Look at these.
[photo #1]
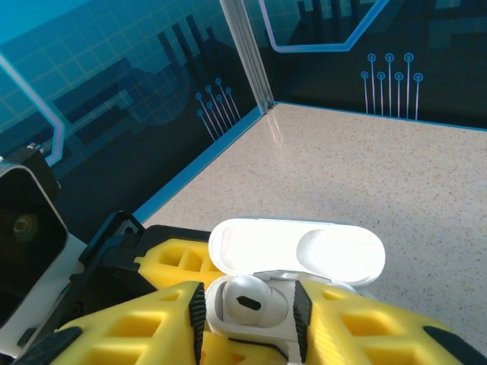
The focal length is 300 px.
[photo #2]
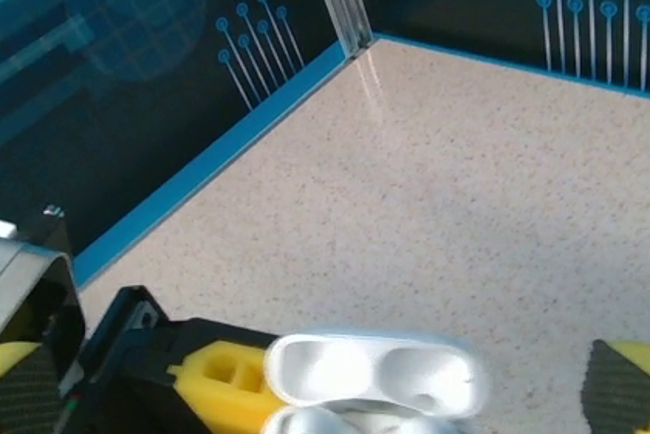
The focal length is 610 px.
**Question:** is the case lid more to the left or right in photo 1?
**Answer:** Right

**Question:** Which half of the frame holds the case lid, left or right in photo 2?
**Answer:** Right

